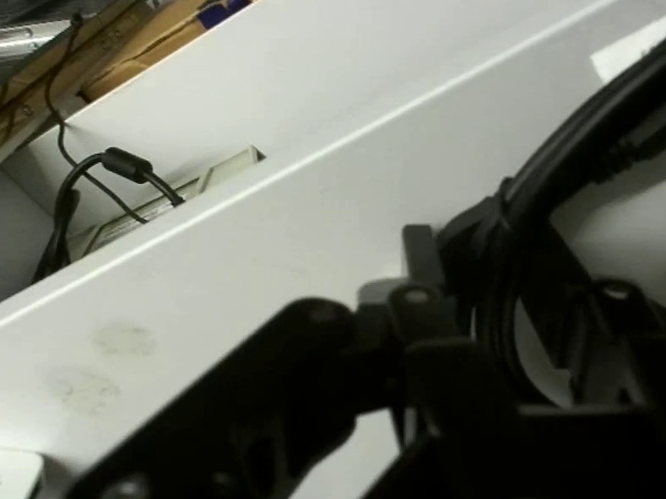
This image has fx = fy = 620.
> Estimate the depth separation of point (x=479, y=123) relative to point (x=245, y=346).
0.049 m
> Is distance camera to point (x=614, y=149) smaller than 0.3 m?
Yes
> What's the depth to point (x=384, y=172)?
0.169 m
